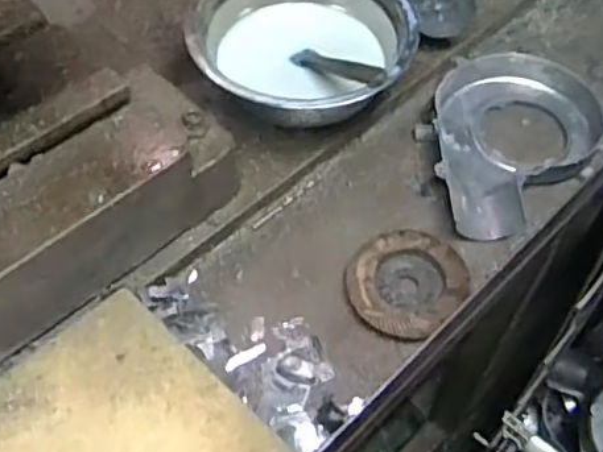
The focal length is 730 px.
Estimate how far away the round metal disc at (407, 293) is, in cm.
57.0
